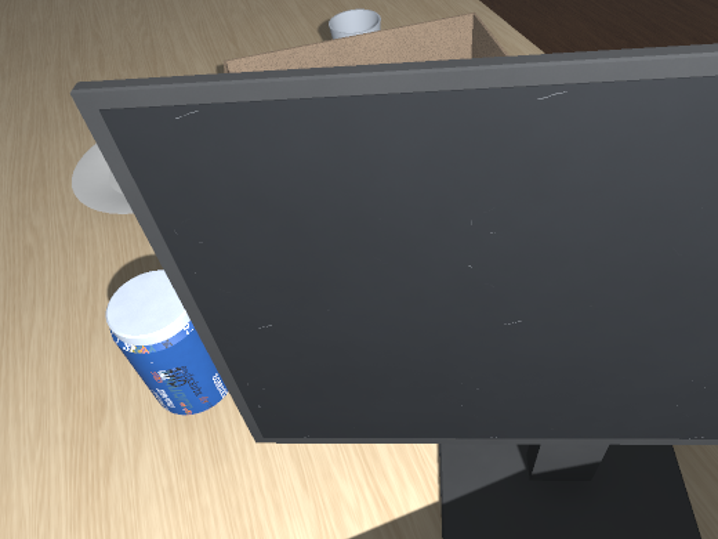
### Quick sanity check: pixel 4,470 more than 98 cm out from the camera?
No.

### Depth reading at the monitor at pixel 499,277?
The distance between the lens and the monitor at pixel 499,277 is 31.1 cm.

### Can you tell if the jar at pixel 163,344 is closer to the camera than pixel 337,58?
Yes.

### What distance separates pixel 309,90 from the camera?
The camera depth at pixel 309,90 is 23.5 cm.

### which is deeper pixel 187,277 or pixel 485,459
In terms of distance to the camera, between pixel 187,277 and pixel 485,459 the larger belongs to pixel 485,459.

